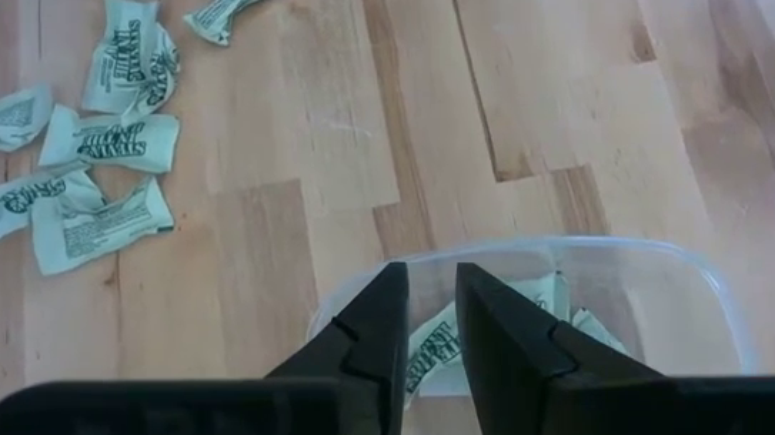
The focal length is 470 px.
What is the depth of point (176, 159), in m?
0.218
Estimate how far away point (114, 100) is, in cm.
22.1
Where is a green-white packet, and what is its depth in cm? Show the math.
Pixel: (100, 141)
Edge pixels: (47, 135), (175, 148)
Apparent span = √((175 - 47)² + (148 - 135)²) = 129 px
Physical span ≈ 6.2 cm
Distance from the camera = focal length · physical span / apparent span = 470 · 6.2 / 129 = 22.6 cm
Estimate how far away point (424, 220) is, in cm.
20.7
